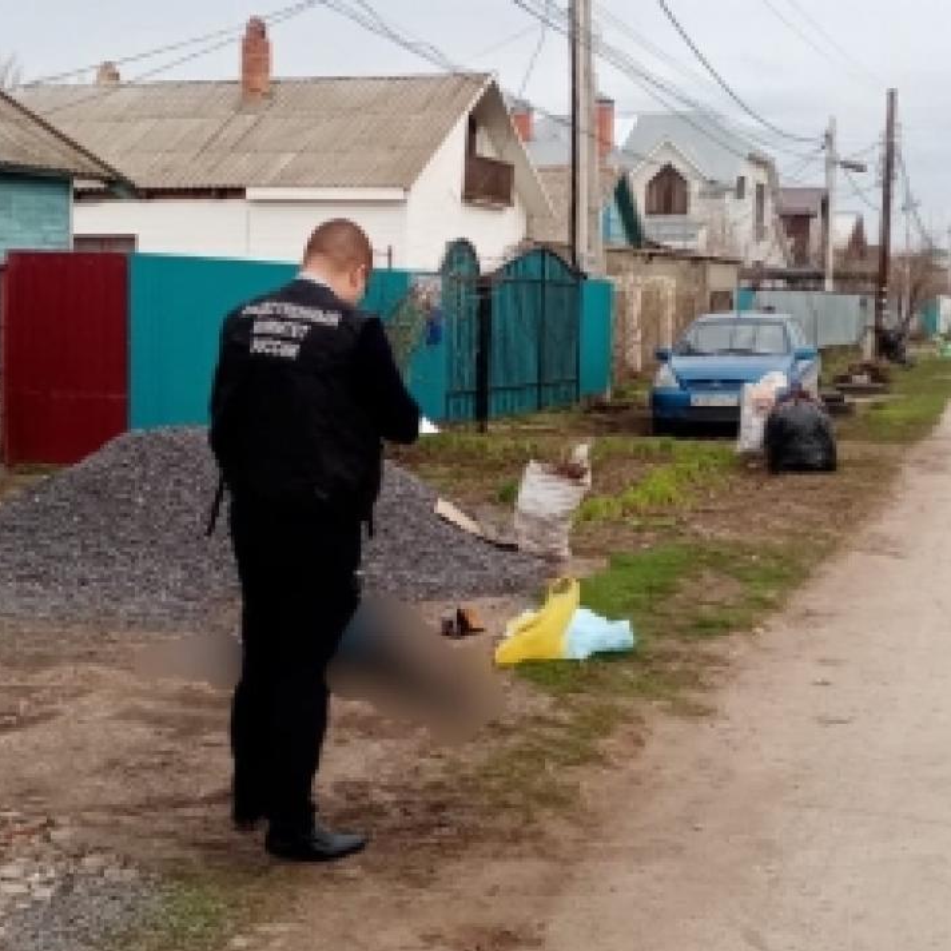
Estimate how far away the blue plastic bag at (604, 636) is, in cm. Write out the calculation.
Endpoints: (565, 633), (634, 633)
Real size ≈ 32.0 cm
Size in the image = 634 - 565 = 69 px
Focal length ≈ 1800 px
Depth = focal length · real size / size in the image = 1800 · 32.0 / 69 = 834.8 cm
